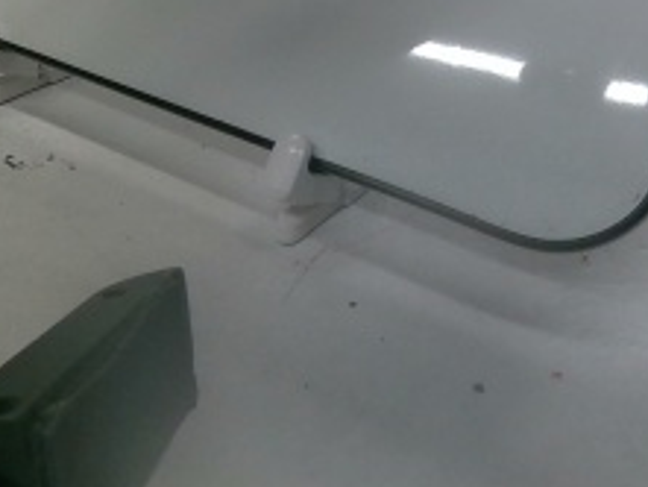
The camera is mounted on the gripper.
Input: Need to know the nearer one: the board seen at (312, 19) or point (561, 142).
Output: Point (561, 142)
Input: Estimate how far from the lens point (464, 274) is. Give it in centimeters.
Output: 19.7 cm
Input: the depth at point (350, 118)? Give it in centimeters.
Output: 19.5 cm
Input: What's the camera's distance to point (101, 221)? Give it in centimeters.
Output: 23.2 cm
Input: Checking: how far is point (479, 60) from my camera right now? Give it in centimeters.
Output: 17.5 cm
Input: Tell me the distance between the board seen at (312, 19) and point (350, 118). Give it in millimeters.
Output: 36 mm
